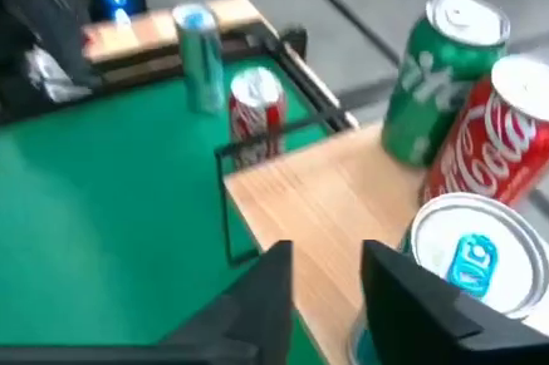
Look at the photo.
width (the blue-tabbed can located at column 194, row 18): 5.0 centimeters.
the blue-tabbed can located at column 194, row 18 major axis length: 14.2 centimeters.
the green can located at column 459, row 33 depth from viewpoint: 25.4 centimeters.
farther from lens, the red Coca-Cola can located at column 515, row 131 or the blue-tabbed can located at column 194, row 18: The blue-tabbed can.
